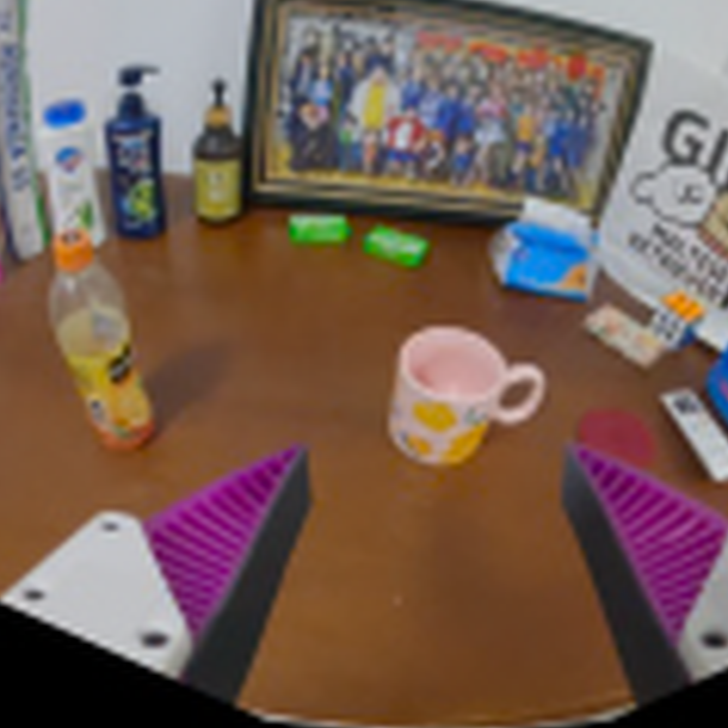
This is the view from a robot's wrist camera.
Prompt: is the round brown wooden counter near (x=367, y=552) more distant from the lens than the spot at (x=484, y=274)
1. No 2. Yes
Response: 1. No

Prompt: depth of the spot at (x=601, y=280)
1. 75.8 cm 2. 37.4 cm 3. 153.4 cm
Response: 1. 75.8 cm

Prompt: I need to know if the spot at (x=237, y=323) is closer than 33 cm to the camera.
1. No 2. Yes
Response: 1. No

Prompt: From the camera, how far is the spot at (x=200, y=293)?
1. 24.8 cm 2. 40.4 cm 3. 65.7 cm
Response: 3. 65.7 cm

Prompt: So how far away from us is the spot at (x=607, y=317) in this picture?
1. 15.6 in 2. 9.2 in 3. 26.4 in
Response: 3. 26.4 in

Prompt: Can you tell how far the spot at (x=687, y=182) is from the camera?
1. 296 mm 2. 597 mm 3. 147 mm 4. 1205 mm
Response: 2. 597 mm

